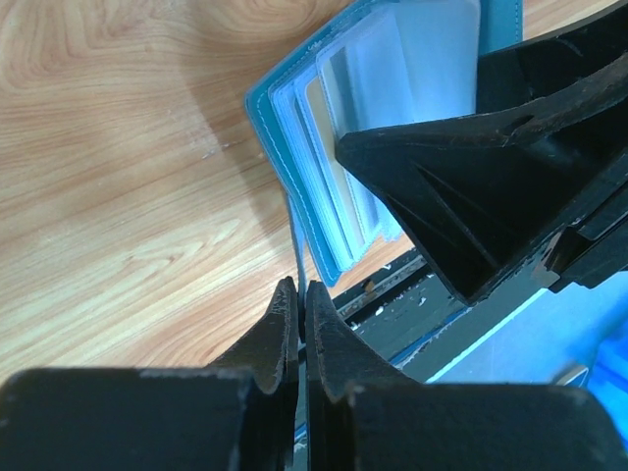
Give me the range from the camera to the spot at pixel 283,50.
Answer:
6.9 inches.
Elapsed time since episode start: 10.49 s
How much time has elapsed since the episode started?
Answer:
10.49 s have elapsed since the episode started.
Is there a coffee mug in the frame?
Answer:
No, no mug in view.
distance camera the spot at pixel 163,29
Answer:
5.8 inches.
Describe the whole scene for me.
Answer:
A wrist or gripper camera looks down at a light wood-grain surface. A blue stitched holder with clear sleeves sits near the top, with black gripper parts in front of it and along the bottom edge. Past the edge of the wood there's a dark strip and a bright blue area.
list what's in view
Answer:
A blue stitched holder with clear plastic sleeves, a wood-grain surface, black gripper parts, and some bright blue material at the lower right.
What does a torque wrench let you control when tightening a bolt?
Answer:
The torque applied to the bolt.
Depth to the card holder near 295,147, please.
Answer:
6.3 inches.
